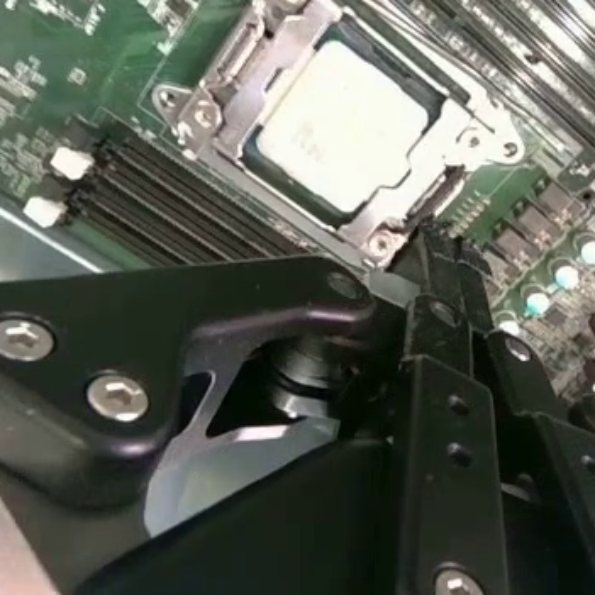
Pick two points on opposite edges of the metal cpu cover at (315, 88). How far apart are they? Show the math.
Actual size ~ 8.3 cm
Endpoints: (228, 35), (464, 180)
Apparent size = sqrt((464 - 228)**2 + (180 - 35)**2) = 277 px
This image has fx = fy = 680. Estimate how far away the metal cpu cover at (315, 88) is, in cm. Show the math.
Depth = focal length * actual size / apparent size = 680 * 8.3 / 277 = 20.4 cm
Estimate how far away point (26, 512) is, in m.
0.065
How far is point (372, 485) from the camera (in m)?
0.080
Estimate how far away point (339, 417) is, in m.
0.111
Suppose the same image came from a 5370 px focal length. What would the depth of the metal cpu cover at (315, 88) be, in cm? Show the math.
Depth = focal length * actual size / apparent size = 5370 * 8.3 / 277 = 160.9 cm
